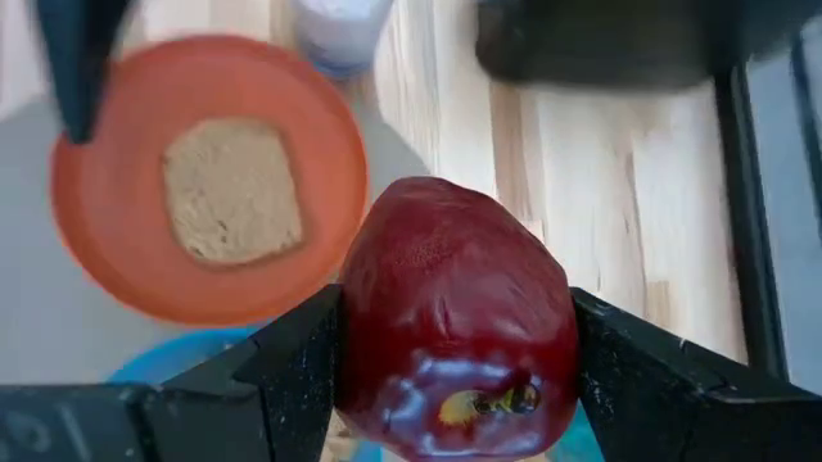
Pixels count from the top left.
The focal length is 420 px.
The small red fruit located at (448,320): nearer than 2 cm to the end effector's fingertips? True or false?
false
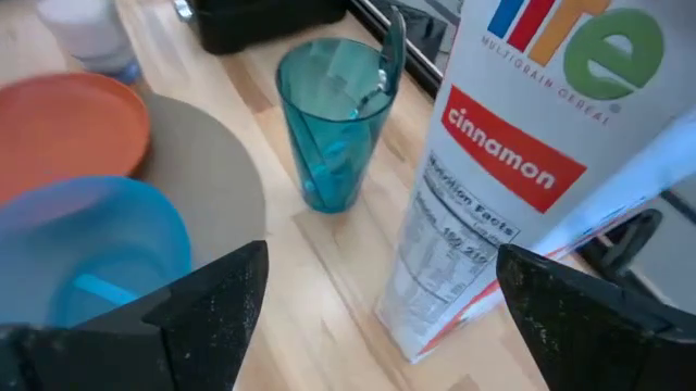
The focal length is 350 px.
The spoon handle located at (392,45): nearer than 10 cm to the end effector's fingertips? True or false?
false
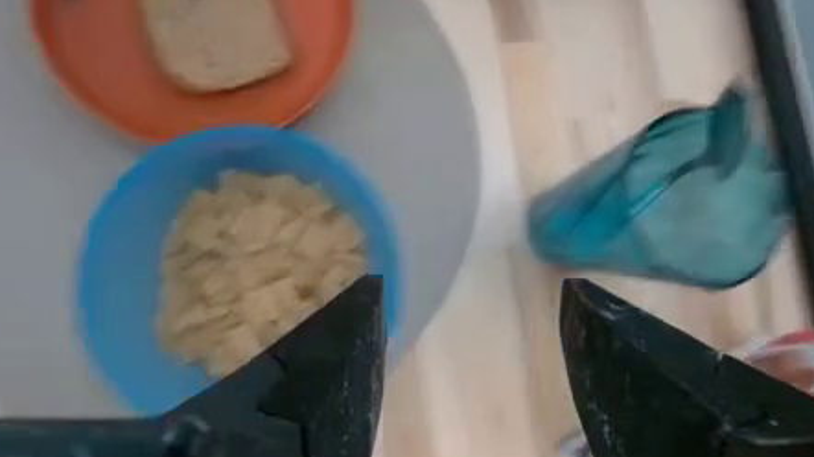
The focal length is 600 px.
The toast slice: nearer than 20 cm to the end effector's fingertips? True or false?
false
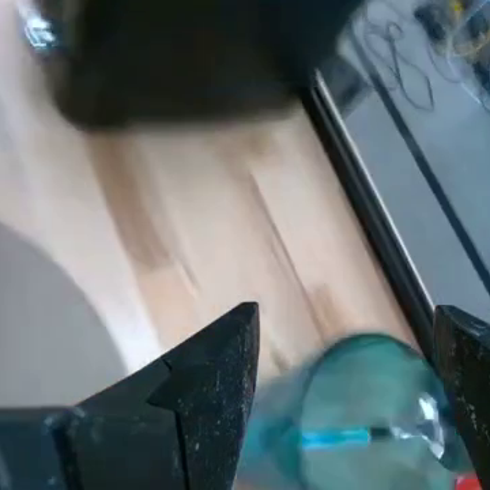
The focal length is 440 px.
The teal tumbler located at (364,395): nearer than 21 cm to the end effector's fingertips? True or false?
true
